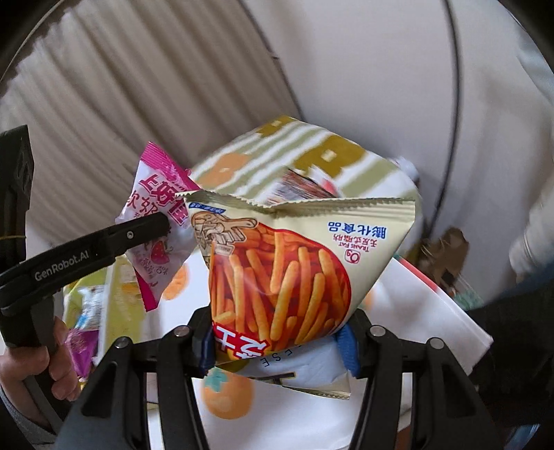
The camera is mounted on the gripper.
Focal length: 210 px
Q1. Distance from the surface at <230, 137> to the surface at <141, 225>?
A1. Close to 123.7 centimeters.

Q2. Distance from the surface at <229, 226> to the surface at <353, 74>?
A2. Close to 83.9 centimeters.

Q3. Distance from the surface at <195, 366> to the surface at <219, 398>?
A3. Close to 22.0 centimeters.

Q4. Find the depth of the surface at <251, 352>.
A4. Around 7.8 centimeters.

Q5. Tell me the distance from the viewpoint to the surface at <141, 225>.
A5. Around 14.0 centimeters.

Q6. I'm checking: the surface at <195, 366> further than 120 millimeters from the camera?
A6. No

